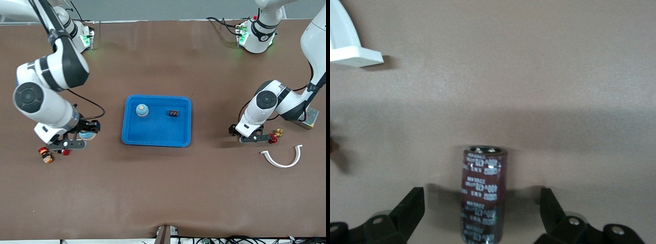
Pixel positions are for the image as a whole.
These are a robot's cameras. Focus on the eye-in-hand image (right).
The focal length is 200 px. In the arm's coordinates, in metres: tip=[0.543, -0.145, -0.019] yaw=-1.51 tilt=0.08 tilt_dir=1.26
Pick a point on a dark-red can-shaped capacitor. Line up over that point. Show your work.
Dark-red can-shaped capacitor: at (483, 188)
Spot straight below the gripper: (481, 198)
Gap right in the image ≈ 0.007 m
Gap up in the image ≈ 0.025 m
Image right, in the arm's axes = (cos(yaw), sin(yaw)) = (cos(-1.51), sin(-1.51)) = (0.061, -0.998)
Image up, in the arm's axes = (-sin(yaw), cos(yaw)) = (0.998, 0.061)
Move = gap right * image right + gap up * image up = 0.007 * (0.061, -0.998) + 0.025 * (0.998, 0.061) = (0.025, -0.005) m
Goal = tip + move = (0.543, -0.145) + (0.025, -0.005) = (0.568, -0.150) m
Distance to move = sqrt(0.025^2 + (-0.005)^2) = 0.025 m
Already lined up (within 0.02 m)? 0.025 >= 0.02, so no
